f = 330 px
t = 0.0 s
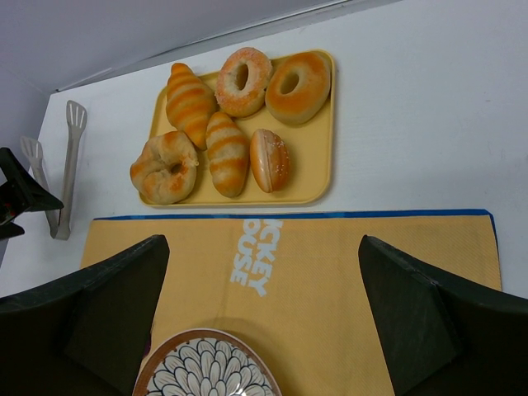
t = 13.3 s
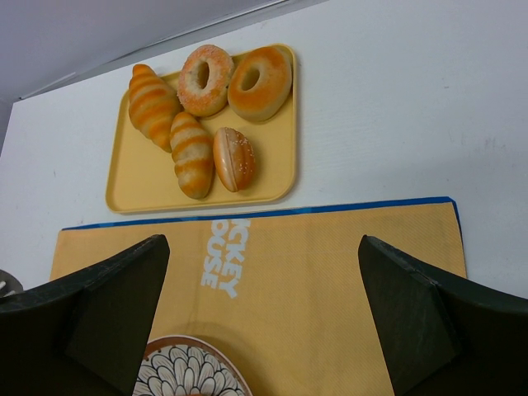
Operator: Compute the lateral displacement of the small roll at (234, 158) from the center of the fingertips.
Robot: For the small roll at (234, 158): 0.033 metres to the left.
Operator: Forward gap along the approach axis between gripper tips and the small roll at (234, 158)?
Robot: Around 0.196 metres to go.
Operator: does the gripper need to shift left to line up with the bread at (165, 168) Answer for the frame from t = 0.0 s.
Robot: yep
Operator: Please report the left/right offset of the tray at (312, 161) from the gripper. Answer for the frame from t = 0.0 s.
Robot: Just about 0.063 metres to the right.
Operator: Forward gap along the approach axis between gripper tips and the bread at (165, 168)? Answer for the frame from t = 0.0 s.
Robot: 0.259 metres more.
